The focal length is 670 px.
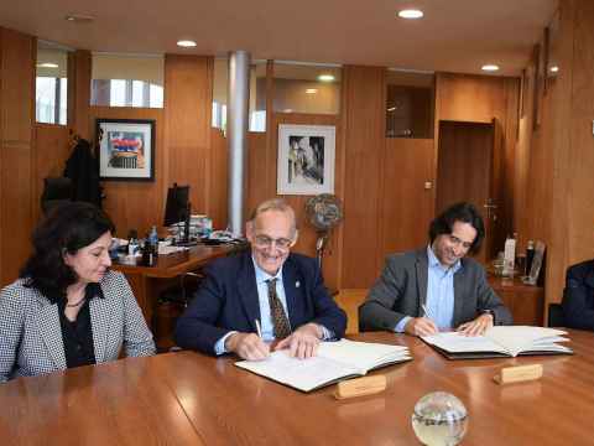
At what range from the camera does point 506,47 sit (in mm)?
7133

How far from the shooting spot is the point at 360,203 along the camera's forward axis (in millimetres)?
9036

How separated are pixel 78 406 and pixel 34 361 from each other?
2.00 feet

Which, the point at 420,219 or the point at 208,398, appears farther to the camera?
the point at 420,219

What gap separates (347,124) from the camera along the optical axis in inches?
349

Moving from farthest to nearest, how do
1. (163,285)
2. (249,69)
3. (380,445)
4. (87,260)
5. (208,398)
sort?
(249,69) → (163,285) → (87,260) → (208,398) → (380,445)

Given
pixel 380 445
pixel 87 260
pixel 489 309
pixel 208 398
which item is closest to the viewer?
pixel 380 445

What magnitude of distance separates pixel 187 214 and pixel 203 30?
6.54 feet

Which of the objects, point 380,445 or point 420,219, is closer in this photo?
point 380,445

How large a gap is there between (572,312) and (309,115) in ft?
20.3

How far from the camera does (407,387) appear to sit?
202 centimetres

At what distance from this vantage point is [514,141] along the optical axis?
8.91 meters

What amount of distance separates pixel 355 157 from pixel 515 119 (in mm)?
2239

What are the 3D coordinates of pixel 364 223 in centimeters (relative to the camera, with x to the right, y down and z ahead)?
(91, 1, 907)

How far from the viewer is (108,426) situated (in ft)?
5.52

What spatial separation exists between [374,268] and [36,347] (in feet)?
23.3

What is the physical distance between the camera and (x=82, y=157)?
8.07m

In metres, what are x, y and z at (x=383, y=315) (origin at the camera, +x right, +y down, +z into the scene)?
(0.38, 0.40, 2.94)

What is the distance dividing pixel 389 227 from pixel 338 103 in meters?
1.80

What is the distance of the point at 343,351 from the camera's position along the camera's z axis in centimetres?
229

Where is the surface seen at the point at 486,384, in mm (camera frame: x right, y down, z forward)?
(585, 498, 2050)

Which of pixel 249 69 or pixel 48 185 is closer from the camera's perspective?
pixel 48 185

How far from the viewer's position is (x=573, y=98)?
5067mm
